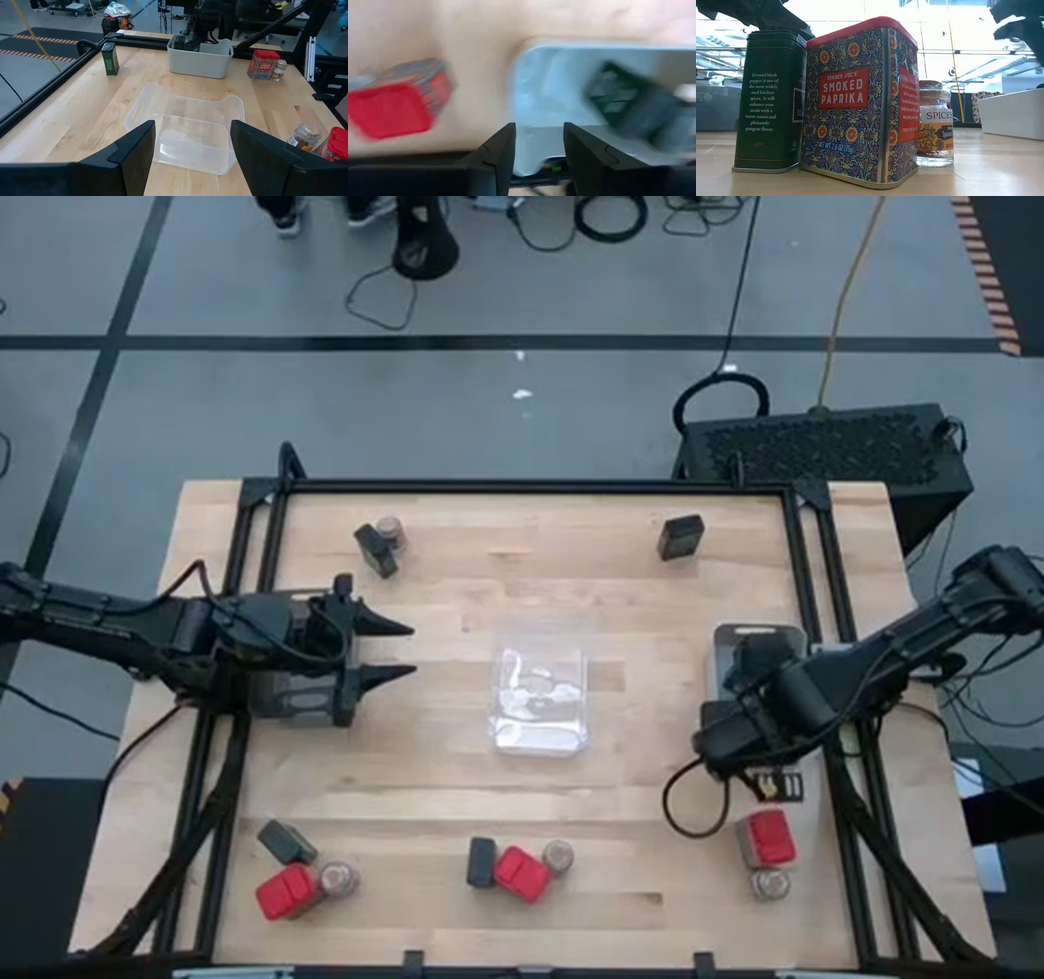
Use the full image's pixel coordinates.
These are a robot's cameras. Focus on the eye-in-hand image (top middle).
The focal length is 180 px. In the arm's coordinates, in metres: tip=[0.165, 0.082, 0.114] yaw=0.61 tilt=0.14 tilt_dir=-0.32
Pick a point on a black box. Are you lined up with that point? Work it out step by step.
Black box: at (631, 109)
Going straight down, the gripper lands at: (523, 67)
Offset right in the picture ~ 0.102 m
Offset up in the picture ~ -0.024 m
Picture right, in the arm's axes = (cos(yaw), sin(yaw)) = (cos(0.61), sin(0.61)) = (0.820, 0.573)
Picture up, in the arm's axes = (-sin(yaw), cos(yaw)) = (-0.573, 0.820)
Move = offset right * picture right + offset up * picture up = 0.102 * (0.820, 0.573) + (-0.024) * (-0.573, 0.820) = (0.097, 0.039) m
Target = tip + move = (0.165, 0.082) + (0.097, 0.039) = (0.262, 0.121) m
Distance to move = sqrt(0.097**2 + 0.039**2) = 0.105 m
Lined up (within 0.02 m)? 0.105 >= 0.02, so no
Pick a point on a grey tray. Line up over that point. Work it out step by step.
Grey tray: at (566, 93)
Going straight down, the gripper lands at: (523, 67)
Offset right in the picture ~ 0.059 m
Offset up in the picture ~ -0.038 m
Picture right, in the arm's axes = (cos(yaw), sin(yaw)) = (cos(0.61), sin(0.61)) = (0.820, 0.573)
Picture up, in the arm's axes = (-sin(yaw), cos(yaw)) = (-0.573, 0.820)
Move = offset right * picture right + offset up * picture up = 0.059 * (0.820, 0.573) + (-0.038) * (-0.573, 0.820) = (0.070, 0.003) m
Target = tip + move = (0.165, 0.082) + (0.070, 0.003) = (0.235, 0.085) m
Distance to move = sqrt(0.070**2 + 0.003**2) = 0.070 m
Lined up already (within 0.02 m)? 0.070 >= 0.02, so no
